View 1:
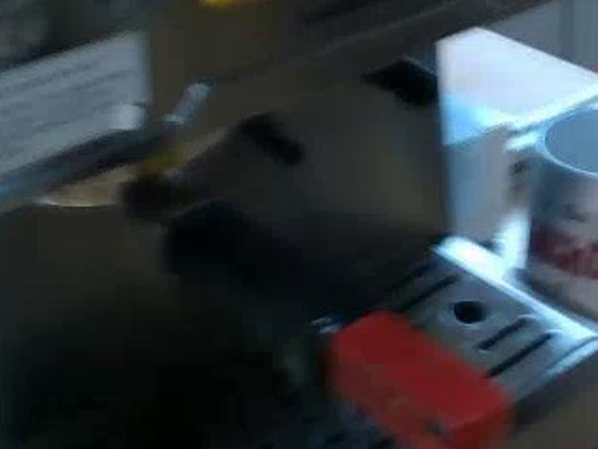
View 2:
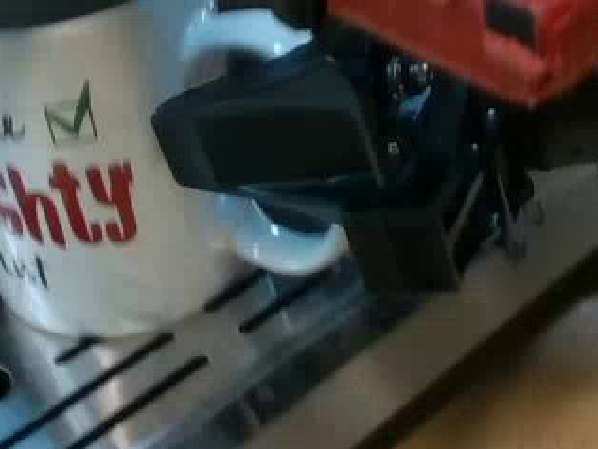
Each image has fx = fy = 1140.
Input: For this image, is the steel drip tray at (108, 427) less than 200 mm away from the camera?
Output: nope
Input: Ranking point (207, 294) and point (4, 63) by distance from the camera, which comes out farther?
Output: point (207, 294)
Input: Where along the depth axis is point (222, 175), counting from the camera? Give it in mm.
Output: 275
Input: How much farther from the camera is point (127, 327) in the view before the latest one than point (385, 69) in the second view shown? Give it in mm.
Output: 243
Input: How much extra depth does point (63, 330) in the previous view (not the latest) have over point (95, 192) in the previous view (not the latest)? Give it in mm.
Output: 112
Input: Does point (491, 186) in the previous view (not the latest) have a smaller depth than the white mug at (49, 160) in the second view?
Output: nope
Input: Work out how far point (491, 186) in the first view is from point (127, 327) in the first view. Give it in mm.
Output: 263
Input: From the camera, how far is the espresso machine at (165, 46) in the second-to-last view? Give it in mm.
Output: 305
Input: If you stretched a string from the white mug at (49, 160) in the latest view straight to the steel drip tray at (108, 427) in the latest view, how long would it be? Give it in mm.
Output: 71
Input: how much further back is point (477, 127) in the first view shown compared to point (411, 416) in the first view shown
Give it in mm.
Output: 368
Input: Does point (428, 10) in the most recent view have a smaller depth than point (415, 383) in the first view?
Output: yep
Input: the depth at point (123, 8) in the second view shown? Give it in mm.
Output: 278
